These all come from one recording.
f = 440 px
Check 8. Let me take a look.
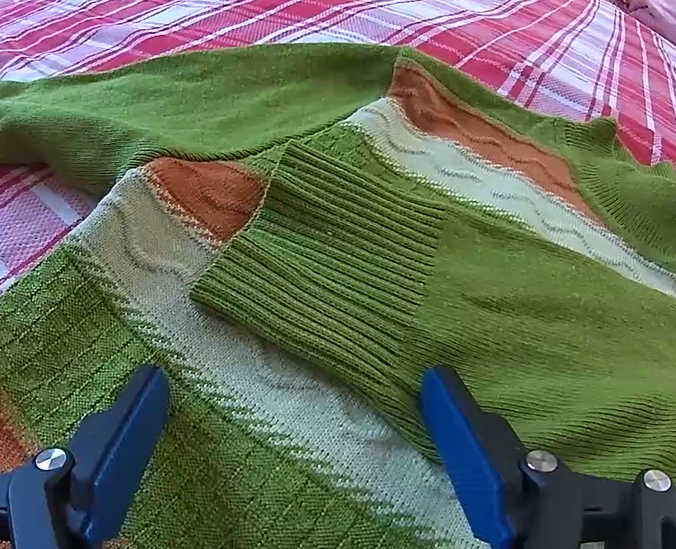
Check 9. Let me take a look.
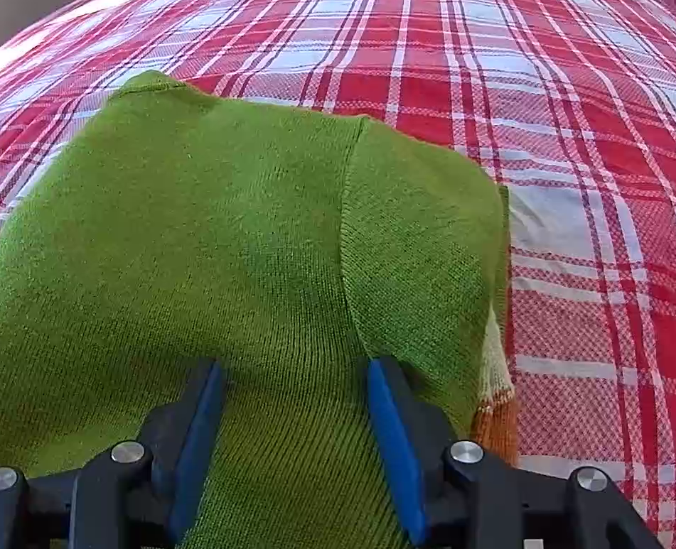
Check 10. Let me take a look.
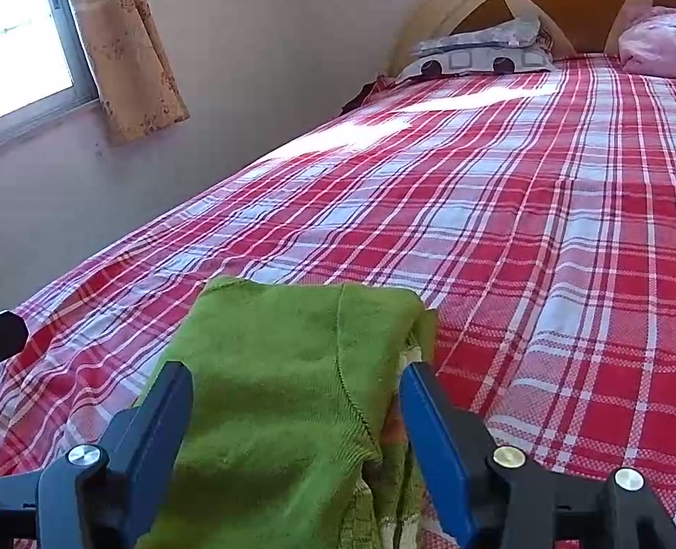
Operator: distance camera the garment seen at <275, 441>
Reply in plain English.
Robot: Measured from the camera, the garment seen at <275, 441> is 9.2 in away.
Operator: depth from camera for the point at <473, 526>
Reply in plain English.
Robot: The range from the camera to the point at <473, 526> is 2.6 in.
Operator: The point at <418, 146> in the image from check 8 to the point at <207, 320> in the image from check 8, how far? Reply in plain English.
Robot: Measured point to point, the point at <418, 146> in the image from check 8 and the point at <207, 320> in the image from check 8 are 5.3 in apart.
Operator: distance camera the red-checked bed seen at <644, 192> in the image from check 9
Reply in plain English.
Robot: The z-distance from the camera to the red-checked bed seen at <644, 192> in the image from check 9 is 7.8 in.
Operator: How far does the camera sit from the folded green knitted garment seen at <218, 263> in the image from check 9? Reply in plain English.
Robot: The folded green knitted garment seen at <218, 263> in the image from check 9 sits 5.3 in from the camera.
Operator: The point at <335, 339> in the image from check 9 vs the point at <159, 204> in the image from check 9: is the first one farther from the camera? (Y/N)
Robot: N
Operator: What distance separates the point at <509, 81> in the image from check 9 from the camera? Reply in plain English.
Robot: The camera's distance to the point at <509, 81> in the image from check 9 comes out to 11.0 in.
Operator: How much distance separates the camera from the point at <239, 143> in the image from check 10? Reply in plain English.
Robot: The point at <239, 143> in the image from check 10 has a depth from the camera of 73.6 in.
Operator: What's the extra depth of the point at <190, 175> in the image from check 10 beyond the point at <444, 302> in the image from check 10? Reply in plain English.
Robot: Seen from the camera, the point at <190, 175> in the image from check 10 lies further off than the point at <444, 302> in the image from check 10 by about 51.9 in.
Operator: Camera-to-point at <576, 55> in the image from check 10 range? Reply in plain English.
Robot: In camera coordinates, the point at <576, 55> in the image from check 10 has a depth of 55.0 in.
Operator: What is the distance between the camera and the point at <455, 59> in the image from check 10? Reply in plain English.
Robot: The distance from the camera to the point at <455, 59> in the image from check 10 is 55.8 in.
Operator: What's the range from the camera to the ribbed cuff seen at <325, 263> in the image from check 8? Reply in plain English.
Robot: The camera's distance to the ribbed cuff seen at <325, 263> in the image from check 8 comes out to 5.6 in.
